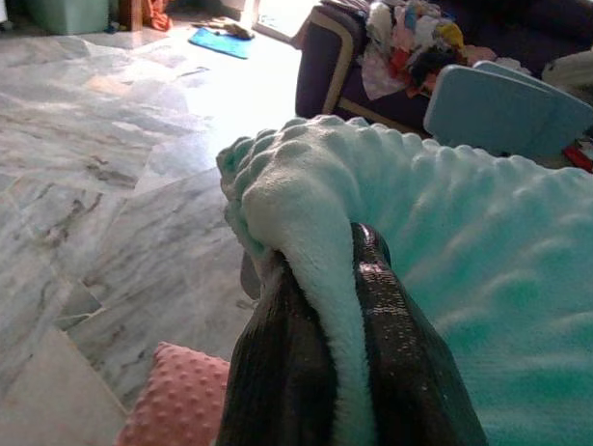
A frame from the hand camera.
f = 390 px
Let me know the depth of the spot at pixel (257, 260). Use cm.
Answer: 9.2 cm
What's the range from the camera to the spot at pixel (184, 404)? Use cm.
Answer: 50.8 cm
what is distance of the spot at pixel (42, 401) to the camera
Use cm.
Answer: 81.9 cm
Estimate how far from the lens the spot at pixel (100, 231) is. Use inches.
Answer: 46.3 in
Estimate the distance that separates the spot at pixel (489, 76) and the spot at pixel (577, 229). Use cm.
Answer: 107.0 cm
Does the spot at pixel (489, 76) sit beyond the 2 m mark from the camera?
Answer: No
